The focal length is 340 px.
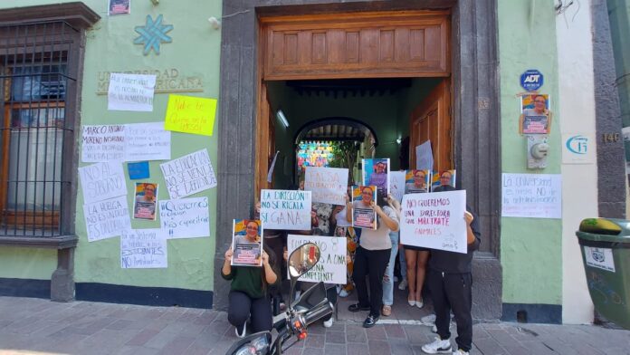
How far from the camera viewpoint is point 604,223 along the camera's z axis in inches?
86.6

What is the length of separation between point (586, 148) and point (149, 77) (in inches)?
216

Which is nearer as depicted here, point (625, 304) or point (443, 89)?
point (625, 304)

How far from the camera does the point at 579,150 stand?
3.99 meters

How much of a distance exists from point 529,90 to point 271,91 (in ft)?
12.7

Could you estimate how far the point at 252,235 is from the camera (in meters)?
3.32

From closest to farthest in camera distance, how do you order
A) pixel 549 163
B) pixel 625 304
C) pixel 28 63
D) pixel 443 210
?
pixel 625 304
pixel 443 210
pixel 549 163
pixel 28 63

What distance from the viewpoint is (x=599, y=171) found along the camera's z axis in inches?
155

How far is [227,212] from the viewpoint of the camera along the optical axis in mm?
4336

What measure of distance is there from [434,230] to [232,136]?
271 cm

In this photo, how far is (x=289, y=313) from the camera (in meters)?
1.77

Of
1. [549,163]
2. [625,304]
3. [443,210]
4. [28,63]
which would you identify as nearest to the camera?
[625,304]

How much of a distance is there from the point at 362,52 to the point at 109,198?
391 centimetres

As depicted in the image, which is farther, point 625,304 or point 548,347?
point 548,347

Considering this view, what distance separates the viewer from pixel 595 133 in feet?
13.1

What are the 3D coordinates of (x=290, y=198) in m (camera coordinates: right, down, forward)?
(-0.30, 0.26, 4.12)

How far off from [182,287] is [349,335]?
2.21 m

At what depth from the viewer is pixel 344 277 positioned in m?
3.75

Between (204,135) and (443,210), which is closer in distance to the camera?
(443,210)

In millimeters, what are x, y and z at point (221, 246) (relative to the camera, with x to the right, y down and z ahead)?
(-1181, 873, 4328)

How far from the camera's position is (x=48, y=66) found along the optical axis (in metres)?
4.93

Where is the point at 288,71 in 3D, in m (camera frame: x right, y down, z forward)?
(-0.37, -1.45, 4.70)

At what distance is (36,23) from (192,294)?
4253 millimetres
